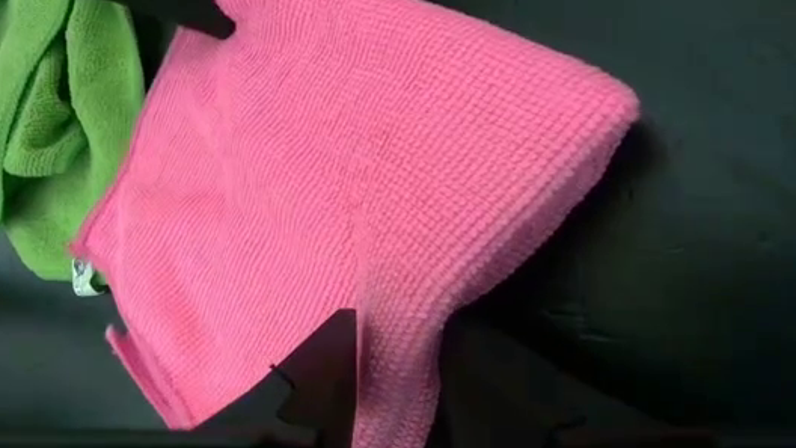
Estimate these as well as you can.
> Looking across the image horizontally, which side of the gripper fingers is the green towel at (50, 65) on?
Left
> After the gripper moves 70 millimeters in its pointing direction, are the fingertips short of the point level with the green towel at (50, 65)? (Y/N)
Y
> depth check: moving the green towel at (50, 65) to the pink towel at (374, 142), does it go closer to the camera or farther from it?
Closer
> Toward which side of the frame must the pink towel at (374, 142) be moved to get to the green towel at (50, 65)? Say left or right.
Left
> which vertical way in the frame should the gripper move to stay clear of the pink towel at (374, 142)?
Down
> Toward the pink towel at (374, 142) in the image: is the green towel at (50, 65) moved up or down?
Down
